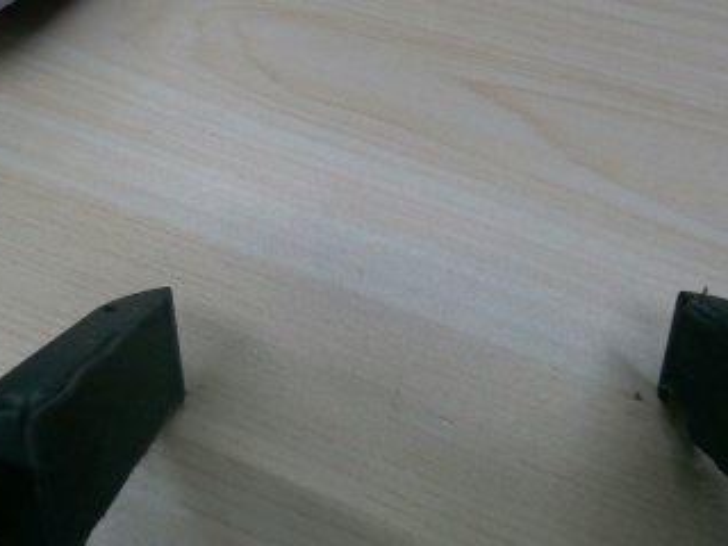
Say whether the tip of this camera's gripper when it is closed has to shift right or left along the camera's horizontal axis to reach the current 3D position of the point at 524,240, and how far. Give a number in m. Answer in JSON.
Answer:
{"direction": "right", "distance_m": 0.026}

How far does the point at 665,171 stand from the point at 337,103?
87mm

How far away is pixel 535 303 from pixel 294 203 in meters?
0.060

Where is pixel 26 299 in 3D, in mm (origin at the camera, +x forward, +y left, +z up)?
(109, 74, -6)

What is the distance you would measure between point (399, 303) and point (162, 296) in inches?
2.01

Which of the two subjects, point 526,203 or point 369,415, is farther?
point 526,203

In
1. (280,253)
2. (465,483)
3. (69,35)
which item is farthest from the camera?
(69,35)

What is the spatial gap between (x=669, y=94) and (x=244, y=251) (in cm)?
12.3

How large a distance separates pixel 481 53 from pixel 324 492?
0.124 meters

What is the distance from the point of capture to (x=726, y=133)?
0.129 m

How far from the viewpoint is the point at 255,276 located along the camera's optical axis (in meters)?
0.111

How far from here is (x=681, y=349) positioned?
8.1 cm

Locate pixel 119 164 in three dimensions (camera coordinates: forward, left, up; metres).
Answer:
(0.126, 0.062, 0.027)

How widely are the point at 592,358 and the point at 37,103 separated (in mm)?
155

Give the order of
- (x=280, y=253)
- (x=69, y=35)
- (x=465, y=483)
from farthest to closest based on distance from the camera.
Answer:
(x=69, y=35), (x=280, y=253), (x=465, y=483)

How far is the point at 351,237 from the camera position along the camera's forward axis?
0.379ft

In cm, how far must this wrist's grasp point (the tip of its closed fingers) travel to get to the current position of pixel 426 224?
1.9

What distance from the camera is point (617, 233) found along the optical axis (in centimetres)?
11.5

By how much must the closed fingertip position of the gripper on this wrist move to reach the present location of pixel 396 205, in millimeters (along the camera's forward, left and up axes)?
(7, 3, 23)

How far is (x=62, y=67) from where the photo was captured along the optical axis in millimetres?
143

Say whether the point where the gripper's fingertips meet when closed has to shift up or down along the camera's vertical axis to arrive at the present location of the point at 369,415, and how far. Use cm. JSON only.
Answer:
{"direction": "down", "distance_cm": 2.1}

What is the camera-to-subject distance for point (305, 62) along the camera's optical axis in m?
0.142

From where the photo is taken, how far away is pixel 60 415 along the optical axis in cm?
5.2

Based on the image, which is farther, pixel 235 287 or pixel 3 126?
pixel 3 126

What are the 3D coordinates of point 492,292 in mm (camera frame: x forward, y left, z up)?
(109, -28, -4)

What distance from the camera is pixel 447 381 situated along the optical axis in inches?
3.94
